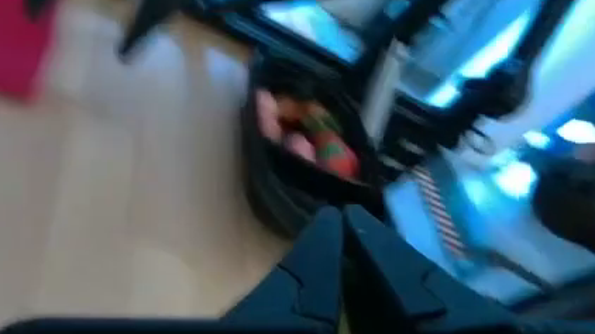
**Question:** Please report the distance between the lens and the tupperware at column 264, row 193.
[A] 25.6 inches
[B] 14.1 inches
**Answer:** B

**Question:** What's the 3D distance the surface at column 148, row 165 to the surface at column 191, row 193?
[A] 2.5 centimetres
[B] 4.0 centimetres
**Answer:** B

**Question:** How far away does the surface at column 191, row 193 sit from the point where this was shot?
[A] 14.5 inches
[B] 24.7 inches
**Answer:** A

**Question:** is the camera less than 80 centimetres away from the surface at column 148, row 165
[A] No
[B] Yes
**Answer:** B

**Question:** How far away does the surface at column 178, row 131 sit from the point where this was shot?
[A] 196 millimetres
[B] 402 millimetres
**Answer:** B

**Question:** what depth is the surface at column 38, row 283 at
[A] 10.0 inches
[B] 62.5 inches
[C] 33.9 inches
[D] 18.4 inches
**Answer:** A

